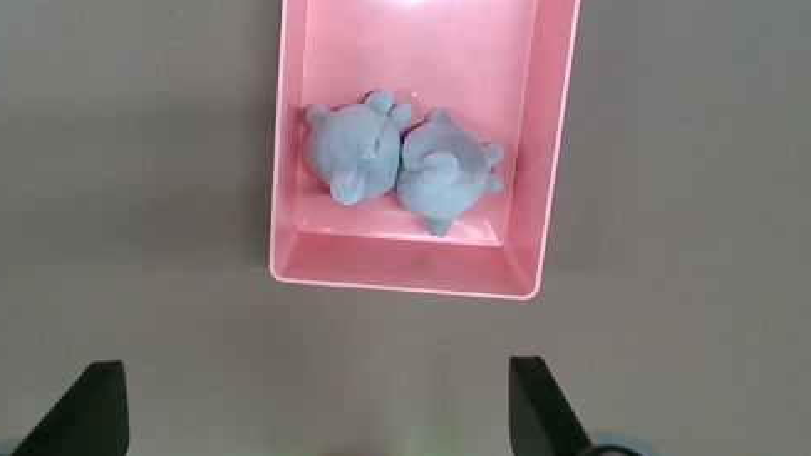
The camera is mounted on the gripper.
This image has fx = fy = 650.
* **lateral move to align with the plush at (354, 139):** Right 0.9 centimetres.
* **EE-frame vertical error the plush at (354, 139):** Up 0.4 centimetres.
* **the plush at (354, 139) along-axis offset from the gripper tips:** 42.7 centimetres.
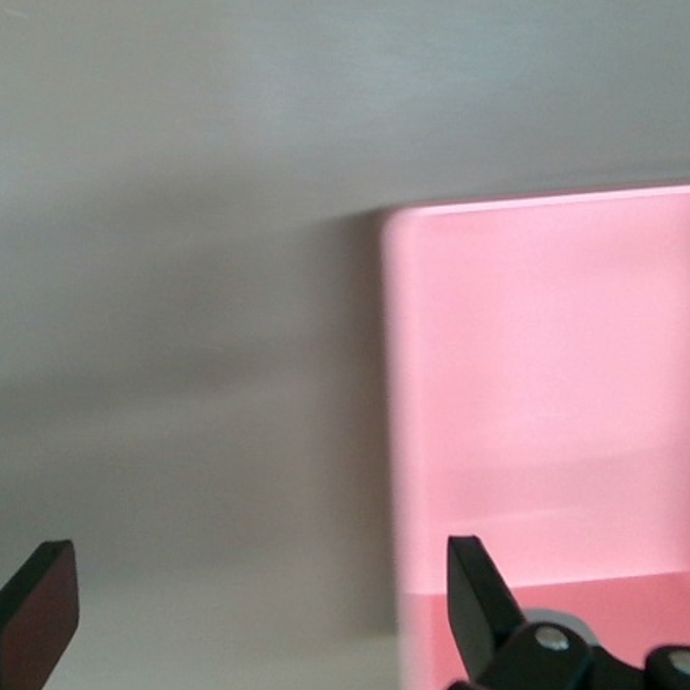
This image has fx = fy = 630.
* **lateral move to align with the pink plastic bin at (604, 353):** Right 21.9 centimetres.
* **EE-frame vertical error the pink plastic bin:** Up 0.6 centimetres.
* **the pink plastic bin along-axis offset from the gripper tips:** 26.5 centimetres.
